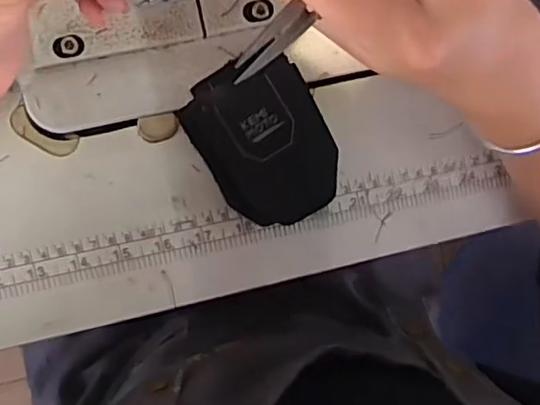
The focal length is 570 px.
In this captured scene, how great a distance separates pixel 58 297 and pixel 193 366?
0.09 m

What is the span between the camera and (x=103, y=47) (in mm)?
334

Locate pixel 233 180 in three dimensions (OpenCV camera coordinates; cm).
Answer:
(-2.1, -1.3, 33.5)

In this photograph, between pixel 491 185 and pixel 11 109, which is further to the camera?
pixel 491 185

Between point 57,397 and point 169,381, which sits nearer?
point 169,381

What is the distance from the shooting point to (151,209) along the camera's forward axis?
35.3cm

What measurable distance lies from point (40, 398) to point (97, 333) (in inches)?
3.11

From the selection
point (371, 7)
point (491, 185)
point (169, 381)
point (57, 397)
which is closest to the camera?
point (371, 7)

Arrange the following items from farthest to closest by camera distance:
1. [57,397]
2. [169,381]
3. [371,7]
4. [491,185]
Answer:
[57,397]
[491,185]
[169,381]
[371,7]

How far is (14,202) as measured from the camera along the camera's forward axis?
0.34 m

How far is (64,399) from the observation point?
49.4 cm

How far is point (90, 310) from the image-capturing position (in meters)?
0.35

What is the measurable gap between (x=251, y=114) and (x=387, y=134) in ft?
0.32

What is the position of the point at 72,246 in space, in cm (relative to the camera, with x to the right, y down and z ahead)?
(-11.9, 2.7, 34.7)

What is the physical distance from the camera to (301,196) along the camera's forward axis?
341mm

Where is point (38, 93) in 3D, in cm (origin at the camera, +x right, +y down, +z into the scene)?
(-13.6, -6.4, 33.7)

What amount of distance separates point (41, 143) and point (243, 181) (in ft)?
0.41

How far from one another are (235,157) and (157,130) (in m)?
0.06

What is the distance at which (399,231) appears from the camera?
373mm

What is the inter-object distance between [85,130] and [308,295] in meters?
0.26

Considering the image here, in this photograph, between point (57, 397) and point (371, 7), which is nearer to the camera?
point (371, 7)

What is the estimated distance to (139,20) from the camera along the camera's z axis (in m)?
0.33

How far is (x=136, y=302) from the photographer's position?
0.35 m
